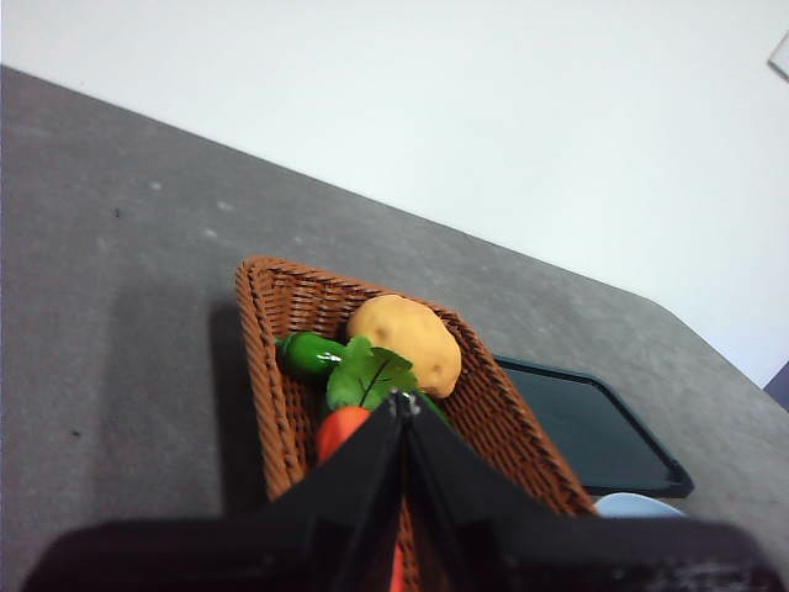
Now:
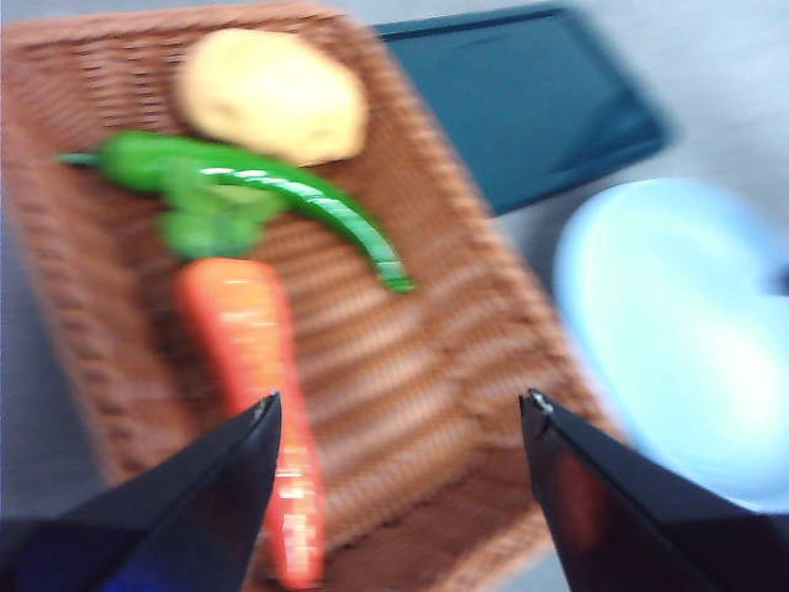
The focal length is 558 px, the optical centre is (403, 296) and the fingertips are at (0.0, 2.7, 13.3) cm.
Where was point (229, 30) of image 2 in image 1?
[391, 295]
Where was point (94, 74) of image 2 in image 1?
[299, 300]
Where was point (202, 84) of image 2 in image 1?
[368, 314]
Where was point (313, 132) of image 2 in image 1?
[432, 365]
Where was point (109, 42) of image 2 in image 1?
[318, 284]
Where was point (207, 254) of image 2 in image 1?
[348, 406]
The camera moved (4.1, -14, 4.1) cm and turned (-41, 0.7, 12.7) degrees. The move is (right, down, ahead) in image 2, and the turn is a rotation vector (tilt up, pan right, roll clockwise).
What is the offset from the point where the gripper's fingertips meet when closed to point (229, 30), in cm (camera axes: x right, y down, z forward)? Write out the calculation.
Match in image 1: (391, 295)
Lens distortion: small
Corrected for the turn = (391, 295) rotated by (41, -0.7, -12.7) degrees = (323, -181)
Parallax in y = -181 - 30 = -211 px
Pixels from centre = -181 - 296 = -477 px
Depth = (focal length × move down - pixels from centre × move ahead) / parallax = (558 × (-14) - (-477) × 4.1) / (-211) = (-7812 - (-1955.7)) / (-211) = -5856.3 / (-211) = 27.8 cm
Right of the camera = (x - centre x) × depth / focal length = (229 - 403) × 27.8 / 558 = -8.7 cm
Down from the camera = (y - centre y) × depth / focal length = (30 - 296) × 27.8 / 558 = -13.3 cm
From the fingertips = (right, down, depth) - fingertips = (-8.7, -13.3, 27.8) - (0.0, 2.7, 13.3) = (-8.7, -16.0, 14.5) cm
Is that point where the fingertips would close? no
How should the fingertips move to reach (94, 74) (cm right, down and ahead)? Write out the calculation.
Match in image 1: (299, 300)
Lens distortion: small
Corrected for the turn = (299, 300) rotated by (41, -0.7, -12.7) degrees = (210, -142)
Parallax in y = -142 - 74 = -216 px
Pixels from centre = -142 - 296 = -438 px
Depth = (focal length × move down - pixels from centre × move ahead) / parallax = (558 × (-14) - (-438) × 4.1) / (-216) = (-7812 - (-1795.8)) / (-216) = -6016.2 / (-216) = 27.9 cm
Right of the camera = (x - centre x) × depth / focal length = (94 - 403) × 27.9 / 558 = -15.5 cm
Down from the camera = (y - centre y) × depth / focal length = (74 - 296) × 27.9 / 558 = -11.1 cm
From the fingertips = (right, down, depth) - fingertips = (-15.5, -11.1, 27.9) - (0.0, 2.7, 13.3) = (-15.5, -13.8, 14.6) cm
Is that point where the fingertips would close? no
